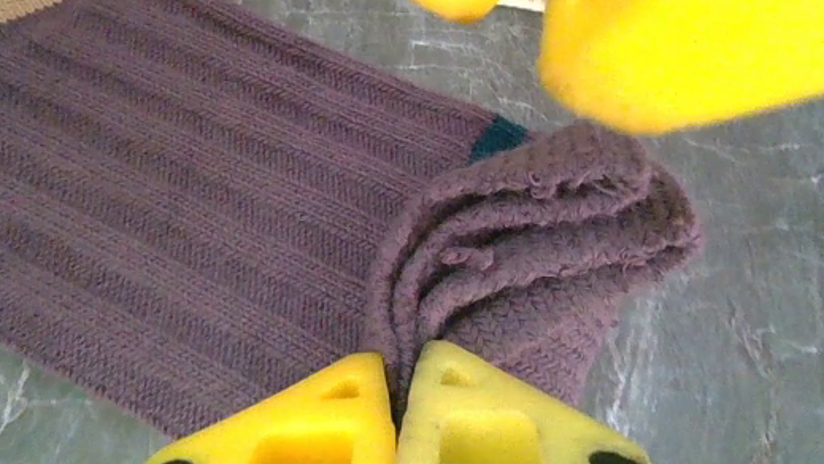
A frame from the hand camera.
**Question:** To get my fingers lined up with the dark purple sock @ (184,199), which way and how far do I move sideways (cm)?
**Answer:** Looks like 4.4 centimeters to the left.

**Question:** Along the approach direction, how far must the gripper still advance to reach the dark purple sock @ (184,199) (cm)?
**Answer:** Approximately 3.7 centimeters.

